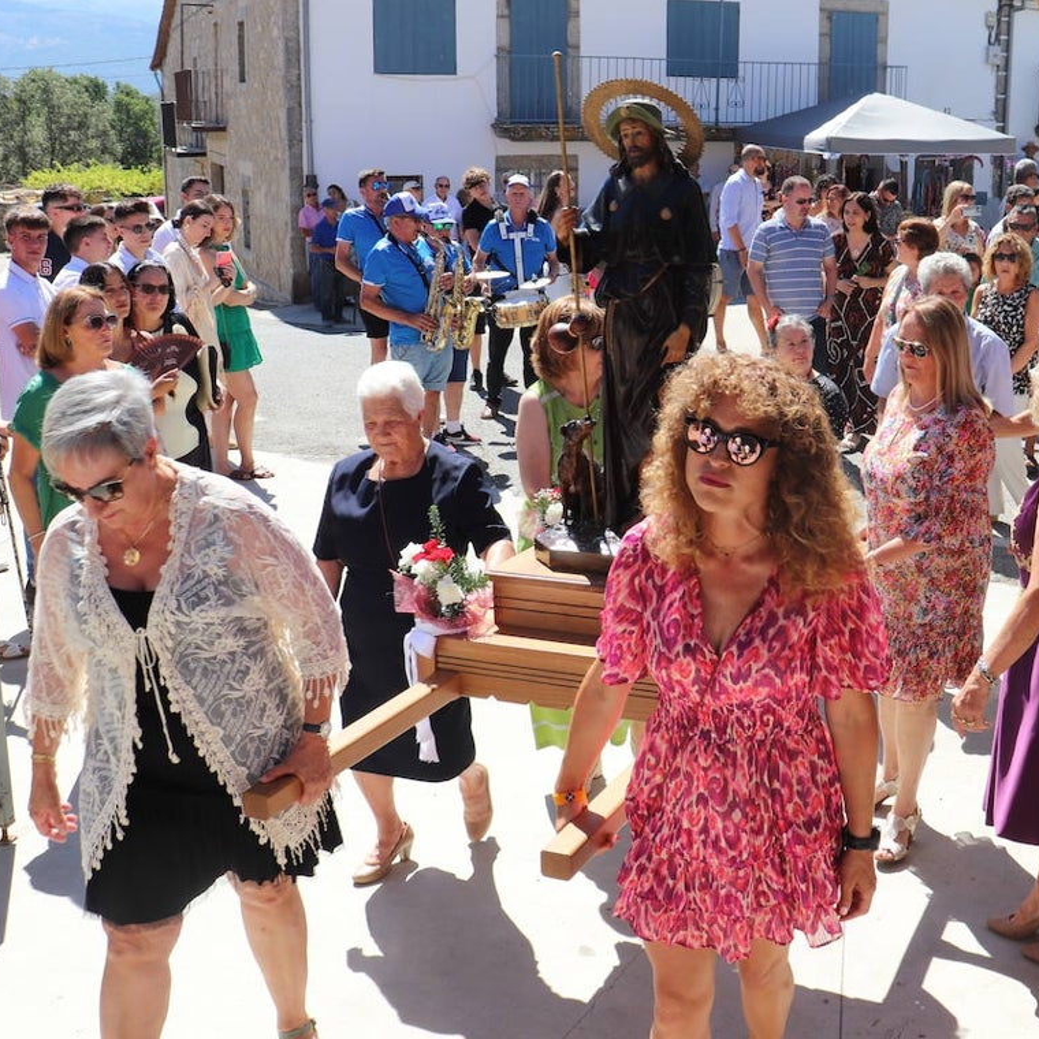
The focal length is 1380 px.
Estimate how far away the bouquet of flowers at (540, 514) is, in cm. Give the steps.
Edge pixels: (535, 492), (535, 538)
True size ≈ 16.0 cm
Apparent size = 538 − 492 = 46 px
Depth = focal length × true size / apparent size = 1380 × 16.0 / 46 = 480.0 cm
